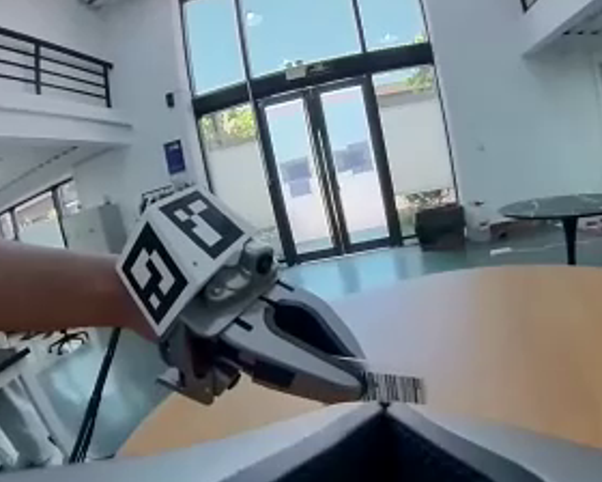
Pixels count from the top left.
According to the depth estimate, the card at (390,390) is 20 cm from the camera.
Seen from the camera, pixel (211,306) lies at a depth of 22 cm.
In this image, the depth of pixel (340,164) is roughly 404 cm.
